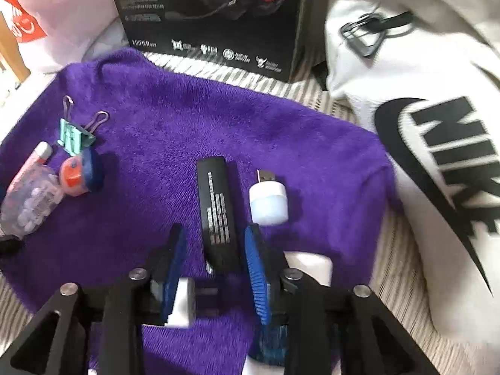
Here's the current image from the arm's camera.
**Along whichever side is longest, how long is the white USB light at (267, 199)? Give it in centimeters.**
Roughly 3.6 centimeters at its longest.

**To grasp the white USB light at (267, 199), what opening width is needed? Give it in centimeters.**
The white USB light at (267, 199): about 2.3 centimeters.

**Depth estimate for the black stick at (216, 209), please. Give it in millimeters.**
143 millimeters or so.

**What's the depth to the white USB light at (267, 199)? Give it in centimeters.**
13.3 centimeters.

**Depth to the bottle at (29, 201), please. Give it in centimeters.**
That's 14.2 centimeters.

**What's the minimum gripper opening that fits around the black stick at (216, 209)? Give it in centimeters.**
Something like 2.0 centimeters.

